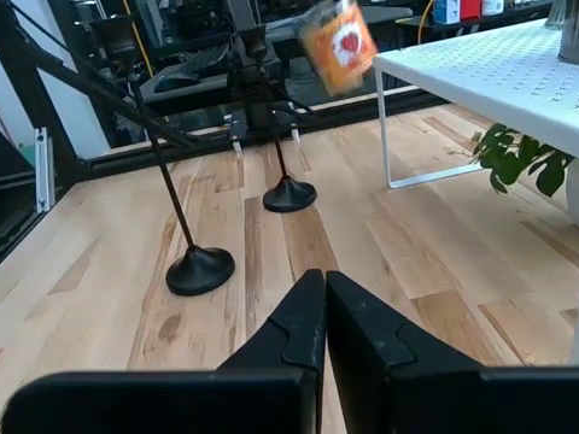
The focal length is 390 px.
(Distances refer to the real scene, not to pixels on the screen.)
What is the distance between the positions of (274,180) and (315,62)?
17.9cm

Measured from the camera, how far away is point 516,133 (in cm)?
35.9

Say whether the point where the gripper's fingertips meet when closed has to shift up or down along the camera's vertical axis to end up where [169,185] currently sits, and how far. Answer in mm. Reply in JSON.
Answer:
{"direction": "up", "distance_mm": 47}

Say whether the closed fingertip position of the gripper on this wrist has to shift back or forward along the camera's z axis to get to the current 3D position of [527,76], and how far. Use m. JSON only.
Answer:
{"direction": "forward", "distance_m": 0.140}

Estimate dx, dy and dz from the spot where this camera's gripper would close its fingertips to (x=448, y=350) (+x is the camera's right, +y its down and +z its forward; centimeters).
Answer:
(1.5, 0.3, -4.7)

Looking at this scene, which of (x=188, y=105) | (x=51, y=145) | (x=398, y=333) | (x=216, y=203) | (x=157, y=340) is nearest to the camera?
(x=398, y=333)

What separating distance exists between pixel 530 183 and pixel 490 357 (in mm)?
251

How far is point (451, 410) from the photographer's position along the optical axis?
40mm

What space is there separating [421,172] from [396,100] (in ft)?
0.956

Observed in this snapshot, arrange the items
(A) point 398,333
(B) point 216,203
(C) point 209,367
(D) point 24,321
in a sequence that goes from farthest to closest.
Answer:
(B) point 216,203 → (D) point 24,321 → (C) point 209,367 → (A) point 398,333

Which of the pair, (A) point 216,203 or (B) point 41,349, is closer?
(B) point 41,349

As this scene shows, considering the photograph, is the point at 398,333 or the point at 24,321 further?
the point at 24,321

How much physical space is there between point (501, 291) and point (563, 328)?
0.162 feet

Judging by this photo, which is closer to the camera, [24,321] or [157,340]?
[157,340]

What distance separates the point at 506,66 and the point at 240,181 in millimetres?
387

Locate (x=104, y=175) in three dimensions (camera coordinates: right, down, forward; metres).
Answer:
(-0.338, -0.076, 0.712)

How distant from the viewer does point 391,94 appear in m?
0.771

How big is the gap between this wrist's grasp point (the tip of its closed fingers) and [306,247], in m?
0.298

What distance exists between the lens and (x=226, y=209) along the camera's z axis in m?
0.517

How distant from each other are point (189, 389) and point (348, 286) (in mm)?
63

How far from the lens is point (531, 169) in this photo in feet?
1.150

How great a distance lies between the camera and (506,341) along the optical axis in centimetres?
26.7

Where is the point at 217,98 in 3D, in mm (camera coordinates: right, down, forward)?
(-188, -311, 1025)

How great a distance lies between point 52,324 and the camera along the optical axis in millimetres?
372

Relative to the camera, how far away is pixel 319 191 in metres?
0.513

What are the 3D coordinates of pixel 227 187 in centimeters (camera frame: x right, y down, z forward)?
(-9.1, -4.3, 57.3)

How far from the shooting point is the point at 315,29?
1.419 feet
